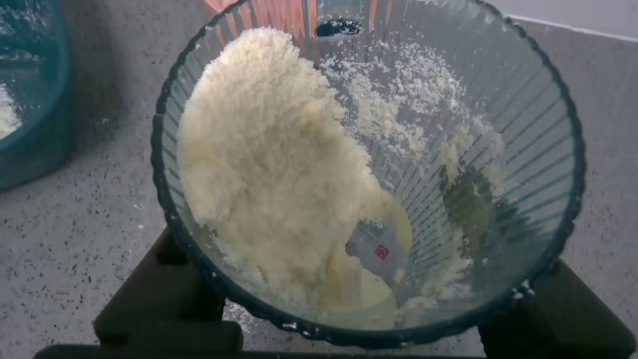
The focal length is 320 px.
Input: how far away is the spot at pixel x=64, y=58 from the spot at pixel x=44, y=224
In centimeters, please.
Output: 11.7 centimeters.
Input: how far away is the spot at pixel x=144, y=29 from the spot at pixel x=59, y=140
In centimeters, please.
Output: 14.9 centimeters.
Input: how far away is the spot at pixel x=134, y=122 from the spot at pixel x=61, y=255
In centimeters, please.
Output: 11.3 centimeters.
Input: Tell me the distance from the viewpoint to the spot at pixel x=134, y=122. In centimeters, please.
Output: 26.6 centimeters.
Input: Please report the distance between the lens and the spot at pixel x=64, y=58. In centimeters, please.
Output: 18.7 centimeters.
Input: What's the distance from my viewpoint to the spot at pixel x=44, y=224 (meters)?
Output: 0.224 meters.
